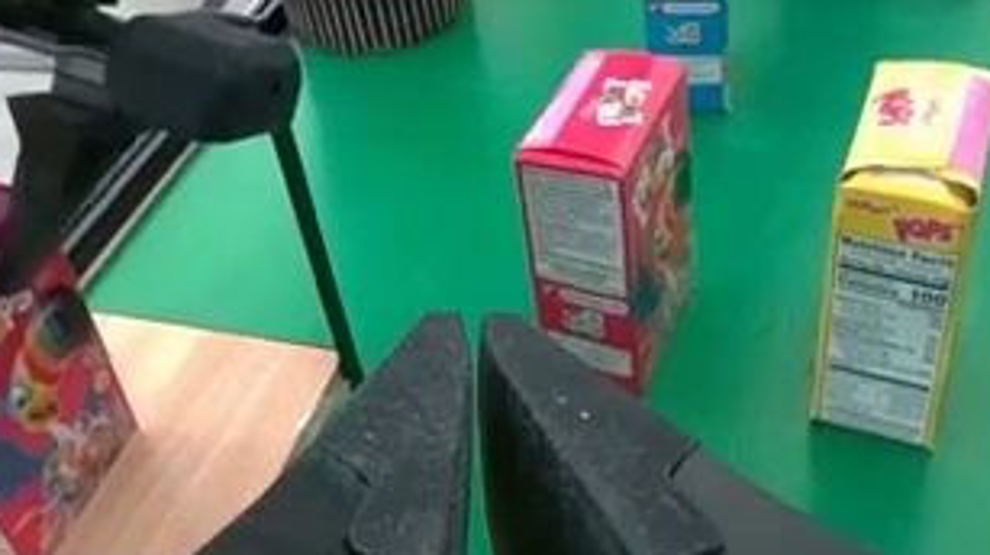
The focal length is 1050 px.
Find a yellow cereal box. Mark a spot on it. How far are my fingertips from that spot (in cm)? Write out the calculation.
Where the fingertips would meet: pixel (473, 357), depth: about 11.0 cm
Yellow cereal box: pixel (907, 195), depth: about 31.8 cm
Ahead = object depth - fingertip depth = 31.8 - 11.0 = 20.8 cm
Right of the fingertips: about 15.2 cm
Down from the fingertips: about -1.3 cm
Distance = sqrt(ahead^2 + right^2 + down^2) = sqrt(20.8^2 + 15.2^2 + (-1.3)^2) = 25.8 cm
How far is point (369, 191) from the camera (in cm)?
57.8
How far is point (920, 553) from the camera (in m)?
0.350
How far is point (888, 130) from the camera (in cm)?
33.4
